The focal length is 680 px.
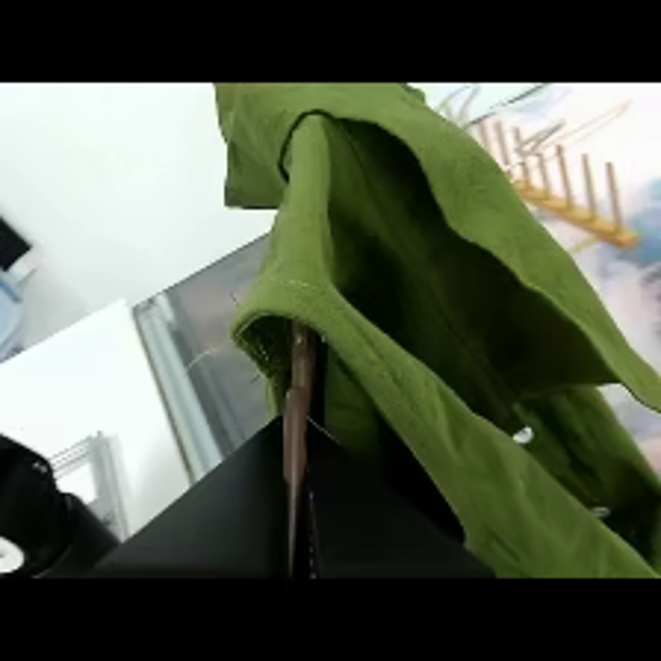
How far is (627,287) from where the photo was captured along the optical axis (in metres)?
0.70

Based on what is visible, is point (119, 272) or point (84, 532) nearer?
point (84, 532)

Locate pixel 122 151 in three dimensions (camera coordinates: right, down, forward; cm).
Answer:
(-25.6, -33.4, 105.6)

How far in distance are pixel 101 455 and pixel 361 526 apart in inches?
31.15

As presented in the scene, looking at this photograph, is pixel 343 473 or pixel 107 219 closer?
pixel 343 473

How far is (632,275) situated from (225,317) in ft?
1.75

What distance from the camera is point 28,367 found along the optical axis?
112.7cm

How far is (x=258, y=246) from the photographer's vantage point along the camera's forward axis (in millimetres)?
1129

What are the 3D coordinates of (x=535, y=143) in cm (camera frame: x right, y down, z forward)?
(36.1, -32.4, 98.4)

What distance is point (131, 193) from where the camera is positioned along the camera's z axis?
1.10 metres

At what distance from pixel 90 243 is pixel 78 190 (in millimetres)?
95

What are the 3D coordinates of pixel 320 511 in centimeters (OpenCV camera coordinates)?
(0.5, 2.4, 11.0)

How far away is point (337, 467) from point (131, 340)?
0.96m

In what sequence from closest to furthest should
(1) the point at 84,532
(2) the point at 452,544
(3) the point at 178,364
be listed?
1. (2) the point at 452,544
2. (1) the point at 84,532
3. (3) the point at 178,364

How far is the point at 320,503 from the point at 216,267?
1042 millimetres

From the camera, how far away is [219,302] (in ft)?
3.40

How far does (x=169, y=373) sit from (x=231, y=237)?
0.35 metres

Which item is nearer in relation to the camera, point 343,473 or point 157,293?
point 343,473

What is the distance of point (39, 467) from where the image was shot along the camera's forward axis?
604 mm

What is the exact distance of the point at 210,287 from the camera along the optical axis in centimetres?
108.6

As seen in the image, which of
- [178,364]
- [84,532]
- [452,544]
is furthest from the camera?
[178,364]

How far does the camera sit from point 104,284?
1188 millimetres

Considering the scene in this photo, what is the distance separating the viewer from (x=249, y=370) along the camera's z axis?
868mm
